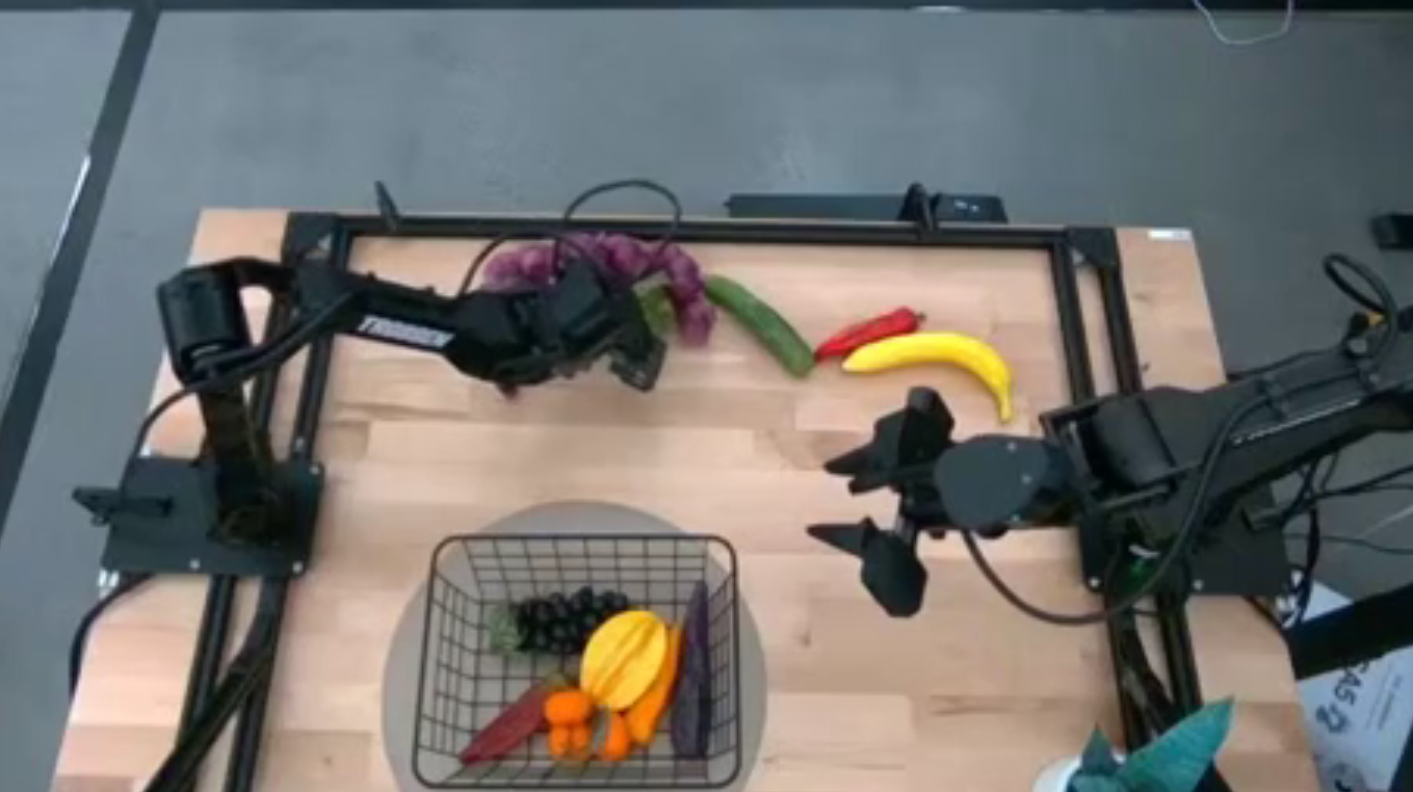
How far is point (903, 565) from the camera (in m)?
0.720
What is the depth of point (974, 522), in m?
0.732
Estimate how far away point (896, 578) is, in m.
0.714
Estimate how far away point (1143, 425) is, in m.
0.665
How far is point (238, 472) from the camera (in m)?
0.892
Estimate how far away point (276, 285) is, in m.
0.759
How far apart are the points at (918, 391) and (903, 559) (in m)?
0.153
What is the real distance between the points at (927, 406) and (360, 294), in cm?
45.2
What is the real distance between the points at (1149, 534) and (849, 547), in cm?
33.2
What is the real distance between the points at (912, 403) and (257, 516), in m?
0.611
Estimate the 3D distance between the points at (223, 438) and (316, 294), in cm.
19.0
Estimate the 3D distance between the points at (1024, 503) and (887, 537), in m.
0.127
